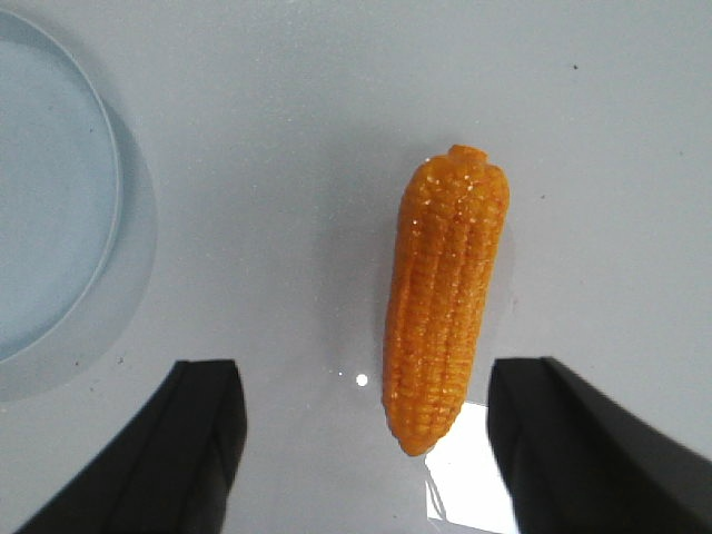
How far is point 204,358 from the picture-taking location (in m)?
0.28

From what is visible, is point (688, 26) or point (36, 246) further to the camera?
point (36, 246)

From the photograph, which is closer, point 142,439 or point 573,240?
point 142,439

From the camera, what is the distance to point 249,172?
28.0cm

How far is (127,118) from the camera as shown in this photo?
0.28m

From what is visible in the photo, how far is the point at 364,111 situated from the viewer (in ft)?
0.91

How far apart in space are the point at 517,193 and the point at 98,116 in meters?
0.22

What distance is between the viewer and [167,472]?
8.0 centimetres

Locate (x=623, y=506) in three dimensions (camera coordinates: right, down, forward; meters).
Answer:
(0.037, 0.035, 0.076)

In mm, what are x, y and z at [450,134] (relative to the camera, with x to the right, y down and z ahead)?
(49, -60, 273)

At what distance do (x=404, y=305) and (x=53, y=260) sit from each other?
0.18 meters

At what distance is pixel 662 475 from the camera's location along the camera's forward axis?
0.07 meters

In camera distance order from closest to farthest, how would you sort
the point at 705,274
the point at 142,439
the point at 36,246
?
1. the point at 142,439
2. the point at 705,274
3. the point at 36,246

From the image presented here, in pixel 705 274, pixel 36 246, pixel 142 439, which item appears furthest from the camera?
pixel 36 246

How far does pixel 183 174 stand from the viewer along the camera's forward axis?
11.13 inches

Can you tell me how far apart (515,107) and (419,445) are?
167 millimetres

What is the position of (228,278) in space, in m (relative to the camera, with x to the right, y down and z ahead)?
(-0.063, 0.013, 0.280)

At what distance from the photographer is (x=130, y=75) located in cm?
28.6

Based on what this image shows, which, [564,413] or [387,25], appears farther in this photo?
[387,25]

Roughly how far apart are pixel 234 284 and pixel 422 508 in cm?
14.5

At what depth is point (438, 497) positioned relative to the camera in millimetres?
269

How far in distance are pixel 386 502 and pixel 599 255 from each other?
159 millimetres

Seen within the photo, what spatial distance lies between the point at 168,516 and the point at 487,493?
0.753 ft
